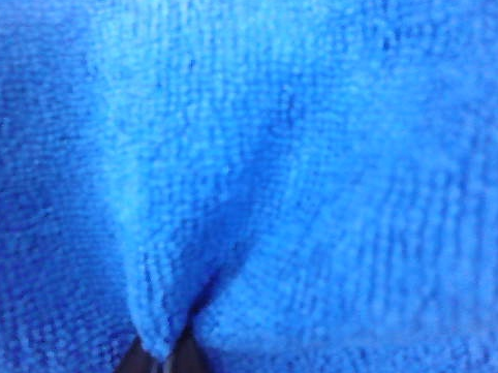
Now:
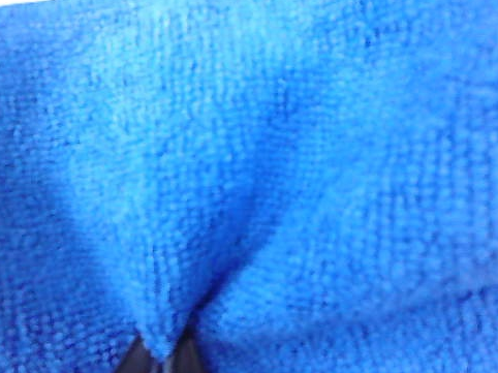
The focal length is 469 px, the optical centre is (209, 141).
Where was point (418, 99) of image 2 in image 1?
moved
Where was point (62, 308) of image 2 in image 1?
moved
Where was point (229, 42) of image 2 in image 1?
moved
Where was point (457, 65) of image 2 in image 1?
moved
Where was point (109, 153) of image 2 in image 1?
moved
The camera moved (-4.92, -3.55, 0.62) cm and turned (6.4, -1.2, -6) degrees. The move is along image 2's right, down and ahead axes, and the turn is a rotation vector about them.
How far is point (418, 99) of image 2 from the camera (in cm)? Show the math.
In image 1: it moved, so can't triangulate
Depth by eye ≈ 8.6 cm
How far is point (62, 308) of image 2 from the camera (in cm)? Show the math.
In image 1: it moved, so can't triangulate
Depth by eye ≈ 9.4 cm
